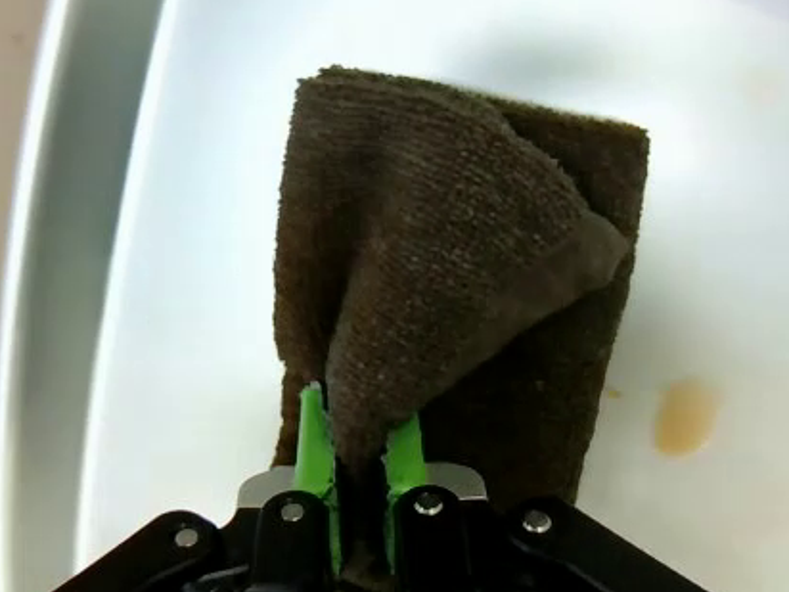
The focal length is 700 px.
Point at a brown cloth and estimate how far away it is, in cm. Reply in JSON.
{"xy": [450, 217], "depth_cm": 12.2}
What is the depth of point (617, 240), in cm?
12.9
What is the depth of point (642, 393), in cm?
15.4
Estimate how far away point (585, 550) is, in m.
0.09
